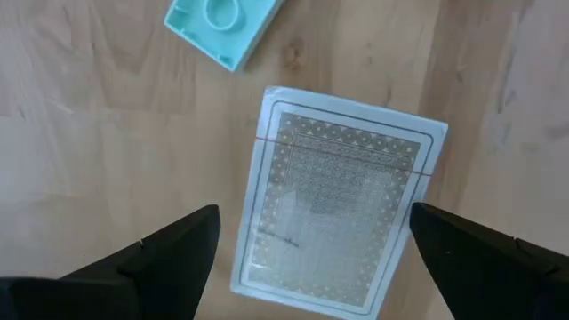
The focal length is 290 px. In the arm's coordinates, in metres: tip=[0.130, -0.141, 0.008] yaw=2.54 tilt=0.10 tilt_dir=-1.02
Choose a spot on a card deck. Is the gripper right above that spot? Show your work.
Card deck: pixel (338, 200)
Where the gripper would land: (313, 203)
Gap right in the image ≈ 0.010 m
Gap up in the image ≈ 0.002 m
Image right, in the arm's axes = (cos(yaw), sin(yaw)) = (cos(2.54), sin(2.54)) = (-0.824, 0.566)
Image up, in the arm's axes = (-sin(yaw), cos(yaw)) = (-0.566, -0.824)
Move = gap right * image right + gap up * image up = 0.010 * (-0.824, 0.566) + 0.002 * (-0.566, -0.824) = (-0.009, 0.004) m
Goal = tip + move = (0.130, -0.141) + (-0.009, 0.004) = (0.121, -0.137) m
Length of the move = sqrt((-0.009)^2 + 0.004^2) = 0.010 m
Lined up (within 0.02 m)? 0.010 < 0.02, so yes
